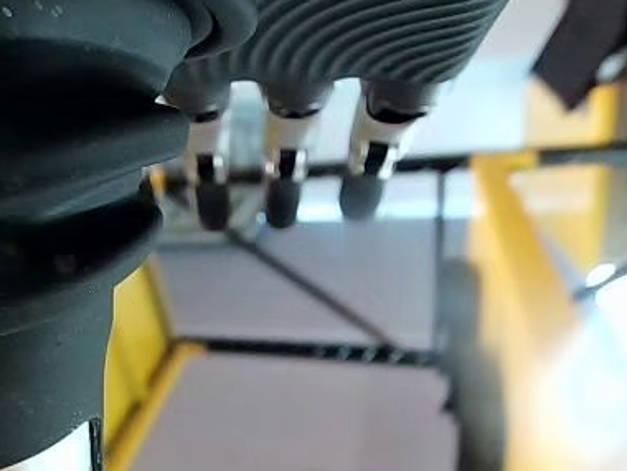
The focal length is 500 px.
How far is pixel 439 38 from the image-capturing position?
111 mm

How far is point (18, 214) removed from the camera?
0.049 metres

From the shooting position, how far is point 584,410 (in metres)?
0.487

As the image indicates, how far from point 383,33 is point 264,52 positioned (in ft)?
0.077

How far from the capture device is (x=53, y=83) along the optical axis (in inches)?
1.88

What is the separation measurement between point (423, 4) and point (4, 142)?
80 millimetres

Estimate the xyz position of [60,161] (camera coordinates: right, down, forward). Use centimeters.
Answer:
(-2.7, -0.8, 5.0)

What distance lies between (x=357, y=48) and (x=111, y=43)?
0.065m

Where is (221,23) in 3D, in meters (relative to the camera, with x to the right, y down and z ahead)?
(-0.013, -0.030, 0.073)

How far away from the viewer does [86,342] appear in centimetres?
6.3

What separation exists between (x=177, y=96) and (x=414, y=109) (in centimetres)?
6.6

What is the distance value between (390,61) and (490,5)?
20mm

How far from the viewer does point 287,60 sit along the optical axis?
0.362 feet

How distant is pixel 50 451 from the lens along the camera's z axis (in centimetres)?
6.3

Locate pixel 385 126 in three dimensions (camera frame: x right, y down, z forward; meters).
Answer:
(0.020, -0.032, 0.158)

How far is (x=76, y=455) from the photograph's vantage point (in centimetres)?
6.7

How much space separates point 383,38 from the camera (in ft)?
0.350

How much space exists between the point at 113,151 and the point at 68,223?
0.40 inches
